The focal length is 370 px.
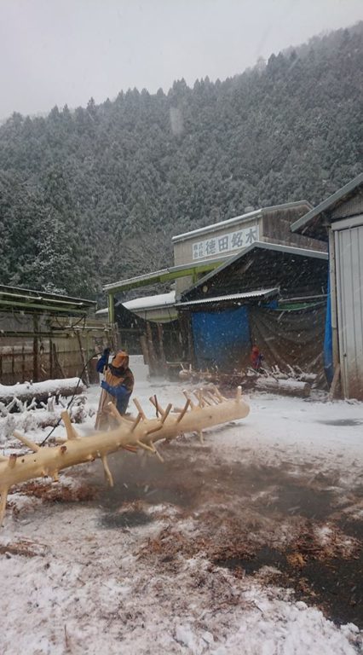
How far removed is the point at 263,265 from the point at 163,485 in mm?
11102

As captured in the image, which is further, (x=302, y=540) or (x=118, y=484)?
(x=118, y=484)

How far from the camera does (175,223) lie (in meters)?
57.2

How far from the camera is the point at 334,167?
49.0 m

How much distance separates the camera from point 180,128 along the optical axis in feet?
244

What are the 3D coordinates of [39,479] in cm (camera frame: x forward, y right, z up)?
(472, -179, -192)

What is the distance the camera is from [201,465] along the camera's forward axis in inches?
202

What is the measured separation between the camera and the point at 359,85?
64.0 metres

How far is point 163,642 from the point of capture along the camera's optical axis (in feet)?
6.73

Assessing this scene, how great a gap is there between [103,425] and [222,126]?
253 feet

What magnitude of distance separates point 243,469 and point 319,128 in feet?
213

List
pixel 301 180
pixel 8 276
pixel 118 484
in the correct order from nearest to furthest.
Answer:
pixel 118 484
pixel 8 276
pixel 301 180

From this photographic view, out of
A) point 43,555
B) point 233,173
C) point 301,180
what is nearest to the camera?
point 43,555

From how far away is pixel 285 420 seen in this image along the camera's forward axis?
7590 millimetres

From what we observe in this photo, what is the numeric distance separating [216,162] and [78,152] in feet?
83.9

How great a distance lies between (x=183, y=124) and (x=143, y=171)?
1949 cm

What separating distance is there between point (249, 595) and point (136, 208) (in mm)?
57753

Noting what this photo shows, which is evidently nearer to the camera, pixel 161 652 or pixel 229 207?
pixel 161 652

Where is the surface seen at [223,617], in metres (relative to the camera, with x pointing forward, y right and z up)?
(2.20, 0.25, -1.70)

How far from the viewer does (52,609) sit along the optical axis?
91.7 inches

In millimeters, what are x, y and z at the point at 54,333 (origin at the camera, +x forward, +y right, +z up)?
(11414, -3857, -169)

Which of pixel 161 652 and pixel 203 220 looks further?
pixel 203 220

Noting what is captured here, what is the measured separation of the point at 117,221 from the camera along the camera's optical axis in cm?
5534
